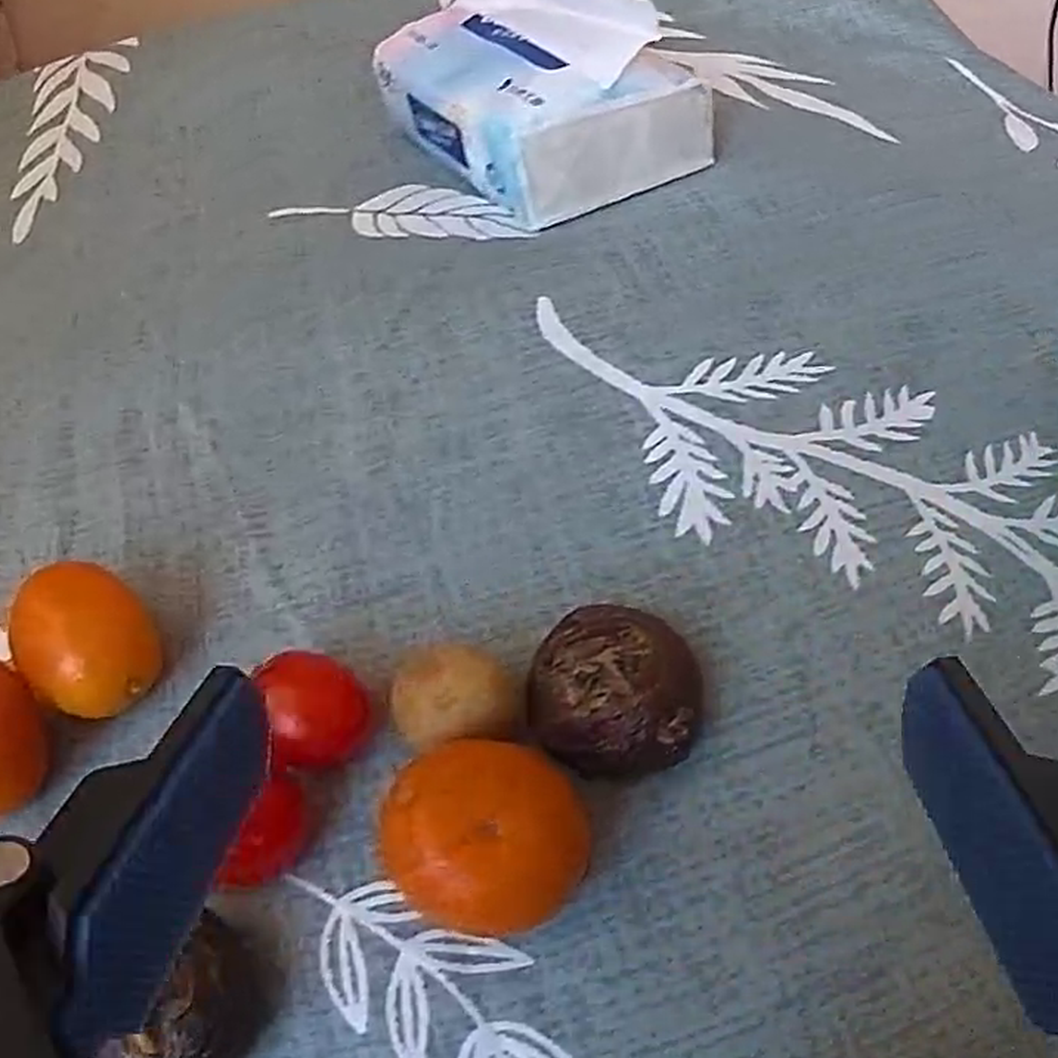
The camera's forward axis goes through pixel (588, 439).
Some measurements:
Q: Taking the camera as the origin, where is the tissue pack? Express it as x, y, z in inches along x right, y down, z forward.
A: (-0.4, -4.3, 12.1)
